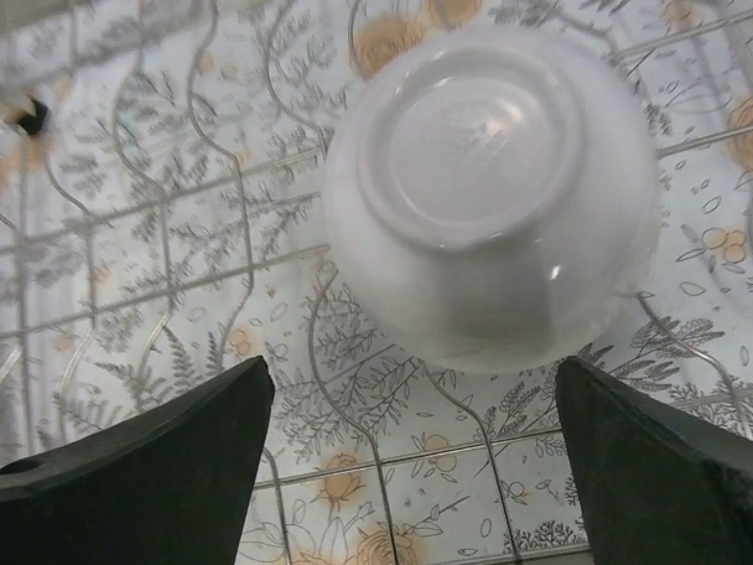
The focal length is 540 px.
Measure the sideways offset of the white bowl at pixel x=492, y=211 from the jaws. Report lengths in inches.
right: 0.8 in

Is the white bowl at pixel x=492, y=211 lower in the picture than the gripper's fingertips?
no

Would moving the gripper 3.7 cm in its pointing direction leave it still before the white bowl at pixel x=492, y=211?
no

